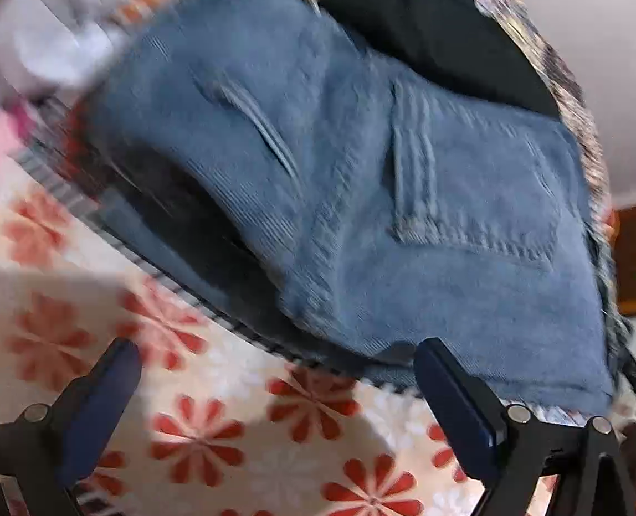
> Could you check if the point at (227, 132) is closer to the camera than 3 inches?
Nope
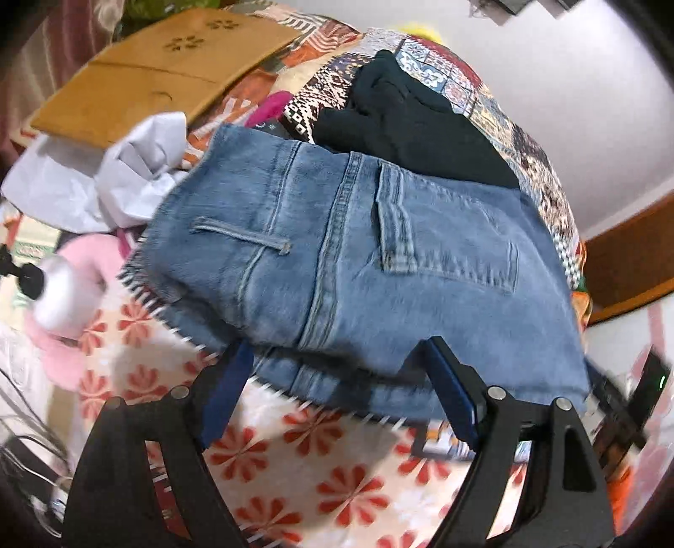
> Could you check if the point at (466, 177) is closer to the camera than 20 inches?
Yep
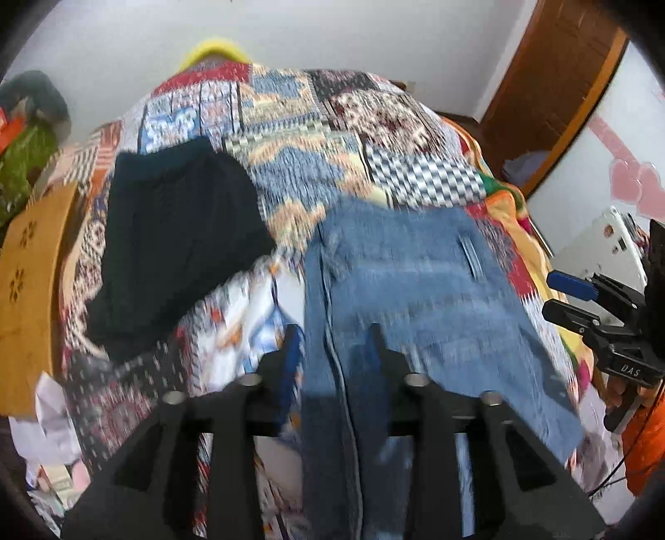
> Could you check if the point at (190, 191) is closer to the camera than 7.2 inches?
Nope
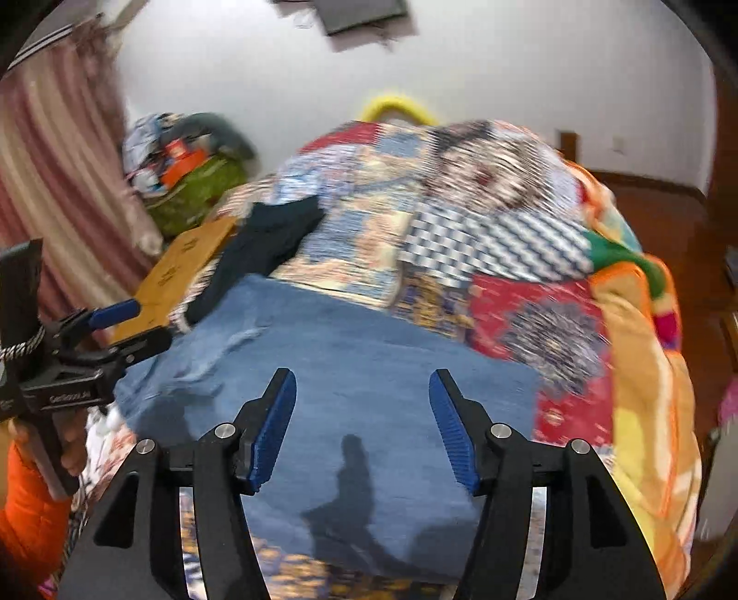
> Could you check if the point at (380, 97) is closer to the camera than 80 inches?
Yep
